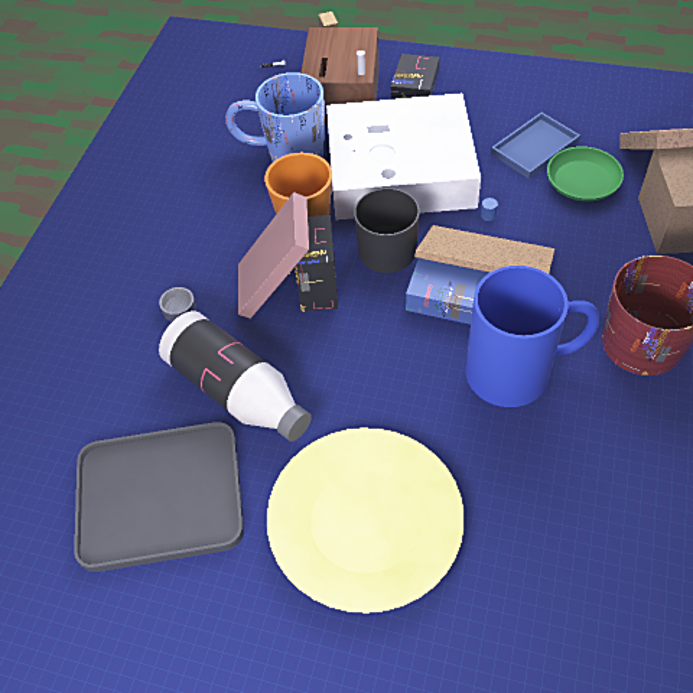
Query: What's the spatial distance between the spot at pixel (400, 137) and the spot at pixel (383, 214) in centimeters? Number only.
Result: 9.8
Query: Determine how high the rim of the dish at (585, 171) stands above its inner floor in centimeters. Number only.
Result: 1.2
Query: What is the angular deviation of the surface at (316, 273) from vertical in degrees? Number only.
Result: 0
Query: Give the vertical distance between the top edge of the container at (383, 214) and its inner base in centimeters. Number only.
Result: 5.2
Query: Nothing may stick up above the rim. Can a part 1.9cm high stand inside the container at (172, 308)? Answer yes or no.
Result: No
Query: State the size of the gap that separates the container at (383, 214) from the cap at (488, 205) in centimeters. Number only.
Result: 7.9
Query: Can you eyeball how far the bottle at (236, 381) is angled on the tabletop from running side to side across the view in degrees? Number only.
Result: 41
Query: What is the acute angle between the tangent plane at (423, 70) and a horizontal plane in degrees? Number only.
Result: 0
